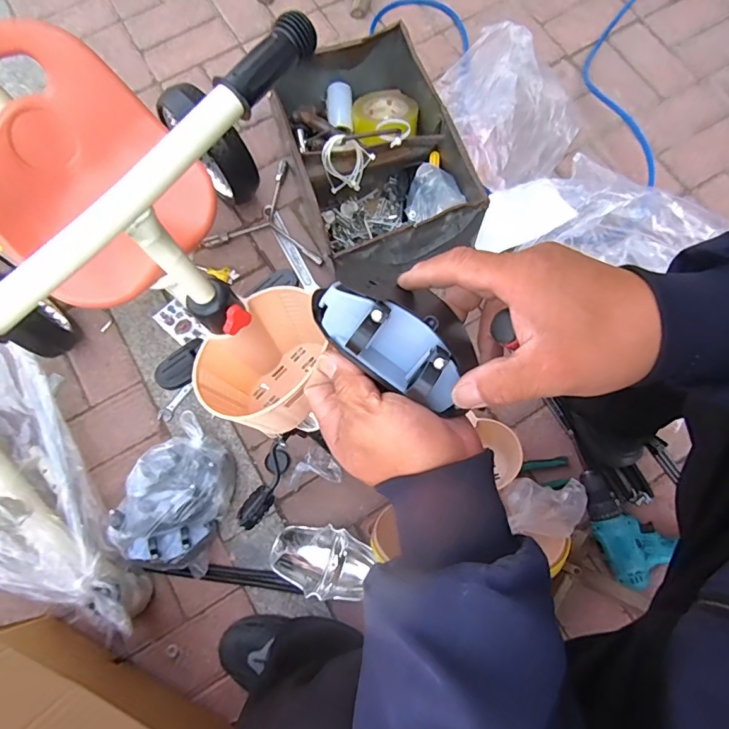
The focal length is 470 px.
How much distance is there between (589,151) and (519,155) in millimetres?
158

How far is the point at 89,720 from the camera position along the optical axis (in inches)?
16.98

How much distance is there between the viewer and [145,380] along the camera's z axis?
837mm

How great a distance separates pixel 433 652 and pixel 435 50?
112.9cm

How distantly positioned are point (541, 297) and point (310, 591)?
0.620 m

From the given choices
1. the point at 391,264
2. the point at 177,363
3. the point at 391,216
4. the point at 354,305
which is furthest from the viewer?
the point at 391,216

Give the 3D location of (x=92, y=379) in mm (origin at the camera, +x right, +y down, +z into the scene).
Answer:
(-472, 28, 831)

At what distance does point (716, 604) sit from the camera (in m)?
0.229

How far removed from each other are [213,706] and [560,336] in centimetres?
76.4

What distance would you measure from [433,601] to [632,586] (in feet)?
2.062

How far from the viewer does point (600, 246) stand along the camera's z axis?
0.887 metres

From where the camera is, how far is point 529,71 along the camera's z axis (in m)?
0.880

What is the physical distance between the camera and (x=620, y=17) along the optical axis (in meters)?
1.033

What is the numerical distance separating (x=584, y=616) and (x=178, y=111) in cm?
101.7

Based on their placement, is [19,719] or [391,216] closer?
[19,719]

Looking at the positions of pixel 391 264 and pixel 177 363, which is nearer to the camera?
pixel 177 363

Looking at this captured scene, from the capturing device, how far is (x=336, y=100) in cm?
91.0

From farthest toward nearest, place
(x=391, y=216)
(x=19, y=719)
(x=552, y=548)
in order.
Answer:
(x=391, y=216) → (x=552, y=548) → (x=19, y=719)

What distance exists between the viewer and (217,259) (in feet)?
2.948

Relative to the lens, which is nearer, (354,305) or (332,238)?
(354,305)

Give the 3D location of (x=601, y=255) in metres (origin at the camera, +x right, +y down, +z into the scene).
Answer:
(0.455, -0.206, 0.893)

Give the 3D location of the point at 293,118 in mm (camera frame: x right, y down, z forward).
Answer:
(-130, -457, 895)

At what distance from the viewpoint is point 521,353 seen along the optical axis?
260 millimetres
